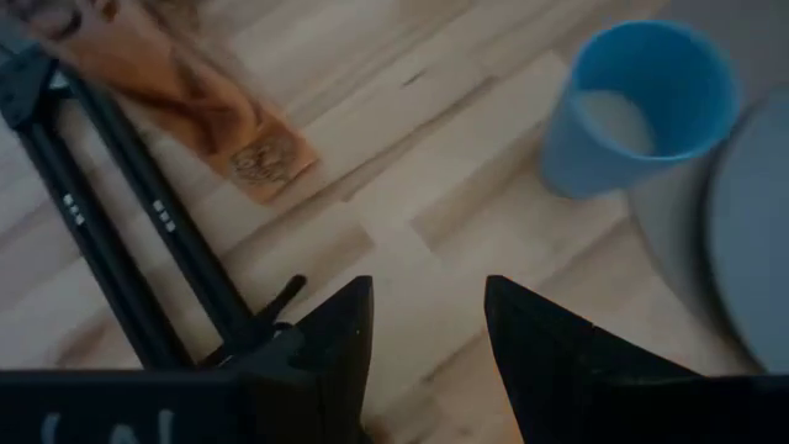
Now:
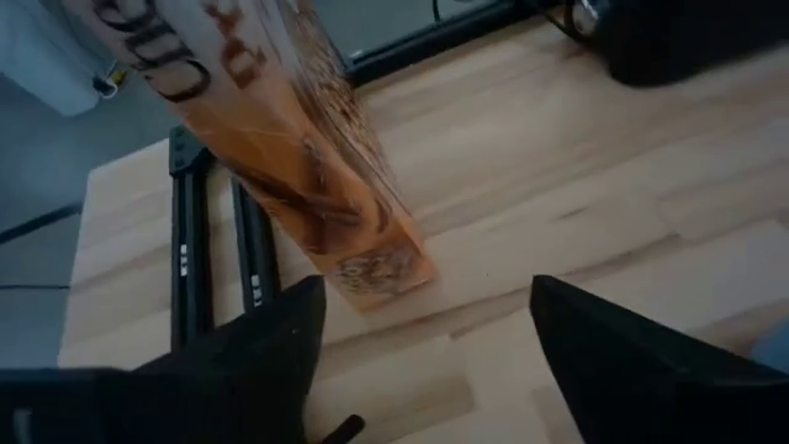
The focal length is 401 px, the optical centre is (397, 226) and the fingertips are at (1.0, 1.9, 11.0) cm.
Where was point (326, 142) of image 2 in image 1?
[189, 52]
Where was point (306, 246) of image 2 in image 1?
[199, 148]
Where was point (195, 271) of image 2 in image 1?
[92, 216]
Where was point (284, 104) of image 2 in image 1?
[145, 26]
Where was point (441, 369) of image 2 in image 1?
[343, 225]
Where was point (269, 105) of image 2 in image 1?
[135, 29]
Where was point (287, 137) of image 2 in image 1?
[157, 53]
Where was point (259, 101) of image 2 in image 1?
[126, 27]
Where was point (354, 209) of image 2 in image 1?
[230, 106]
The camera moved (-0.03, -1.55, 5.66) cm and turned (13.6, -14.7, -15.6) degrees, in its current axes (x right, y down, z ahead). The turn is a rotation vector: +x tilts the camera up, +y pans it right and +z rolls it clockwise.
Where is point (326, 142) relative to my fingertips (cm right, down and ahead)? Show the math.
Match in image 1: (189, 52)
Lens distortion: small, but the shift is too small to rely on once the turn is undone
Depth by eye ≈ 13.1 cm
Right of the camera = (x - centre x) × depth / focal length = (326 - 397) × 13.1 / 401 = -2.3 cm
Down from the camera = (y - centre y) × depth / focal length = (142 - 226) × 13.1 / 401 = -2.7 cm
Offset = (right, down, depth) - fingertips = (-2.3, -2.7, 13.1) - (1.0, 1.9, 11.0) = (-3.3, -4.6, 2.1) cm
Between the fingers? no
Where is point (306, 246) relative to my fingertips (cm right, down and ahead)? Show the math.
Match in image 1: (199, 148)
Lens distortion: small
With the camera's turn undone = (199, 148) rotated by (-13.6, 14.7, 15.6) degrees = (330, 214)
Parallax in y = 214 - 246 = -32 px
Pixels from centre = 214 - 226 = -12 px
Depth = (focal length × move down - pixels from centre × move ahead) / parallax = (401 × (-1.55) - (-12) × 5.66) / (-32) = (-621.55 - (-67.92)) / (-32) = -553.63 / (-32) = 17.3 cm
Right of the camera = (x - centre x) × depth / focal length = (306 - 397) × 17.3 / 401 = -3.9 cm
Down from the camera = (y - centre y) × depth / focal length = (246 - 226) × 17.3 / 401 = 0.9 cm
Offset = (right, down, depth) - fingertips = (-3.9, 0.9, 17.3) - (1.0, 1.9, 11.0) = (-4.9, -1.0, 6.3) cm
Between the fingers? no
